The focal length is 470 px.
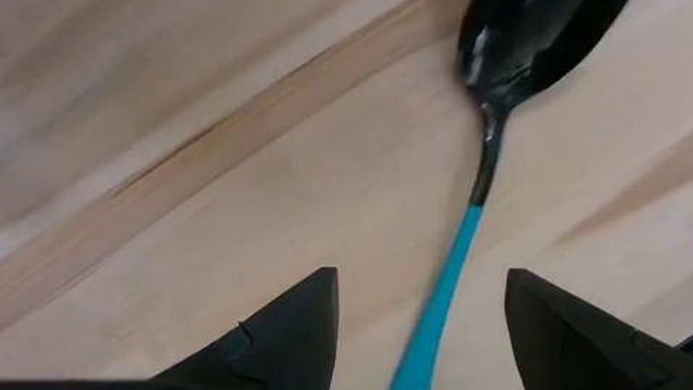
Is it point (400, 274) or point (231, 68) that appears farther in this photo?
point (400, 274)

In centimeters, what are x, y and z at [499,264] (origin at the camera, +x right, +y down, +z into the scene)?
(5.7, 2.6, 17.0)

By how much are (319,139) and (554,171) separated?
0.271 ft

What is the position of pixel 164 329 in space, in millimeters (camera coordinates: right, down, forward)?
(-55, 41, 145)

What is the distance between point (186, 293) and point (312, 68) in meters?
0.075

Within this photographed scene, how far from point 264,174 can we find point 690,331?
248mm

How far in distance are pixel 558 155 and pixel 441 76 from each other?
0.179 feet

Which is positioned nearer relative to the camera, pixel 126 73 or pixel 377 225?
pixel 126 73

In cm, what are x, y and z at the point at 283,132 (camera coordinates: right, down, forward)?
(-1.6, -1.6, 12.4)

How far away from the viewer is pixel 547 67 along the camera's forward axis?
0.125 m

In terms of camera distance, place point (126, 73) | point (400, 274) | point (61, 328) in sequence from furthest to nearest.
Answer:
point (400, 274) > point (61, 328) > point (126, 73)

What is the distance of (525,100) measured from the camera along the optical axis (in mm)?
131

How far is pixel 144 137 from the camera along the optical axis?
116 millimetres

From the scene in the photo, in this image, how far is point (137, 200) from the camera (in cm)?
12.3

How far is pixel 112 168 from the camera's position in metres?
0.117

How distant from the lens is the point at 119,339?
0.142 metres

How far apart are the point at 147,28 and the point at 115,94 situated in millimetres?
17

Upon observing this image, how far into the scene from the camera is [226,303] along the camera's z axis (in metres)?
0.146

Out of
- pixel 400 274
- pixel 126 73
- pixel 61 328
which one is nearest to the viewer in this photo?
pixel 126 73

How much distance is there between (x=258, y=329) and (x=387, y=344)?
112mm

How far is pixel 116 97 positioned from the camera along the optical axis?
0.110 m

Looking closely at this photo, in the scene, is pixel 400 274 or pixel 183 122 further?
pixel 400 274

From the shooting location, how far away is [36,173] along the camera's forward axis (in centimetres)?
11.4
